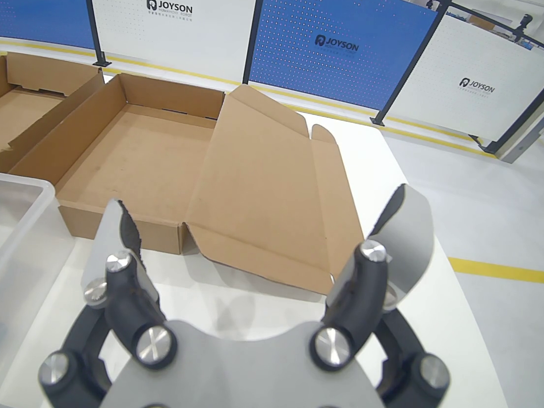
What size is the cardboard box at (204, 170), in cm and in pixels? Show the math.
Physical size ≈ 48.2 cm
Edge pixels: (48, 134), (354, 205)
Size in pixels = √((354 - 48)² + (205 - 134)²) = 314 px
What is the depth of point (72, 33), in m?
2.163
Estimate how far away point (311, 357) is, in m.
0.056
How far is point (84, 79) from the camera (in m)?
0.450
